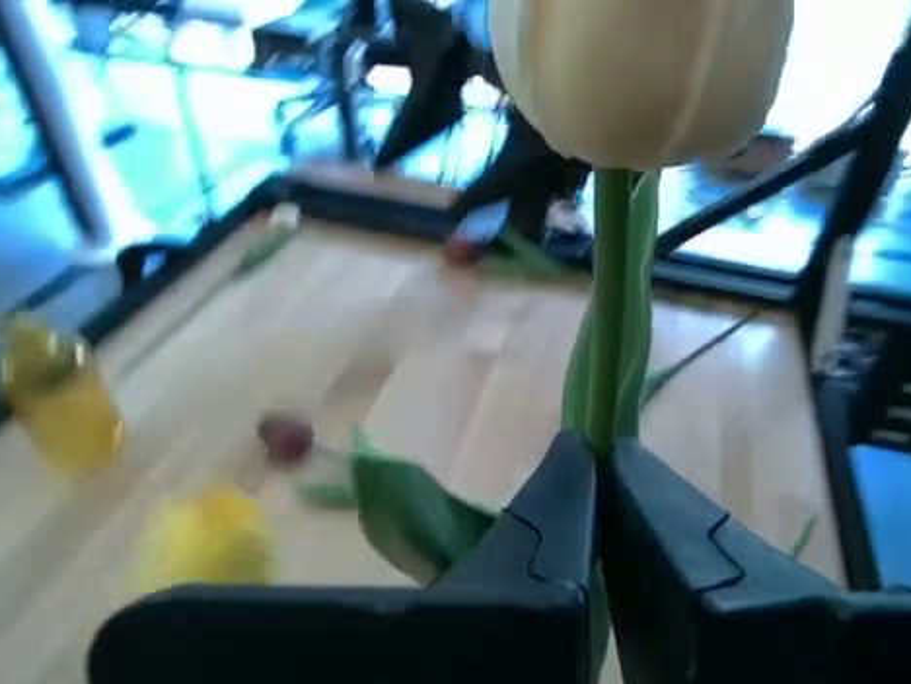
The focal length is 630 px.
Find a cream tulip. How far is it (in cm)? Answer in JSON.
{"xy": [637, 76], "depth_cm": 7.6}
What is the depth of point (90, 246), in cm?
210.1
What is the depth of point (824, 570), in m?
0.494
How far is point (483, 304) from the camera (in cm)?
71.8
